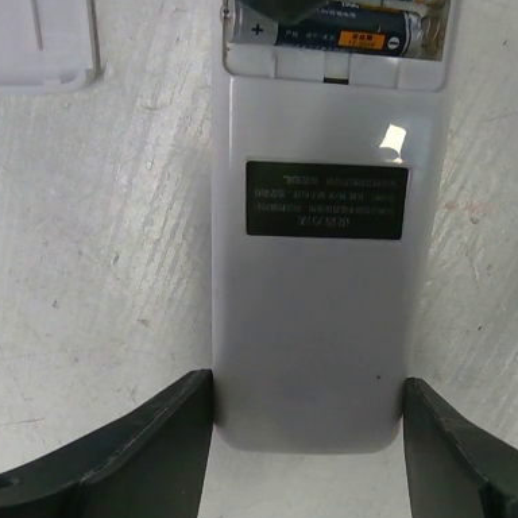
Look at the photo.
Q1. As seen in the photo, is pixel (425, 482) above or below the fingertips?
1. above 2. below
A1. 2

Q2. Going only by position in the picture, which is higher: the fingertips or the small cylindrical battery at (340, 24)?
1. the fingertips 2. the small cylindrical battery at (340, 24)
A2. 2

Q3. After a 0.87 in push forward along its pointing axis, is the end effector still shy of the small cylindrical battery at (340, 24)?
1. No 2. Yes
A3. 2

